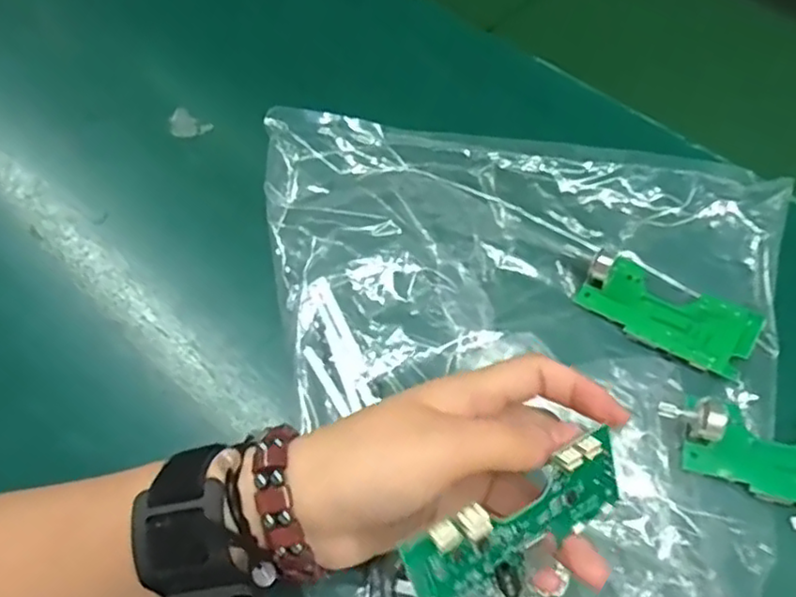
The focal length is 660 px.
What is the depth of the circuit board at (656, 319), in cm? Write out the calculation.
Edges: (584, 281), (752, 352)
True size ~ 9.3 cm
Size in the image = sqrt((752 - 584)**2 + (352 - 281)**2) = 182 px
Depth = focal length * true size / size in the image = 660 * 9.3 / 182 = 33.7 cm
